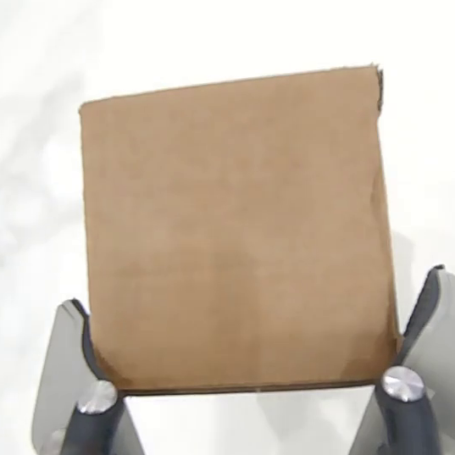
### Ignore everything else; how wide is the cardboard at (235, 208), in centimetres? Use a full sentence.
The real-world width of the cardboard at (235, 208) is close to 7.8 centimetres.

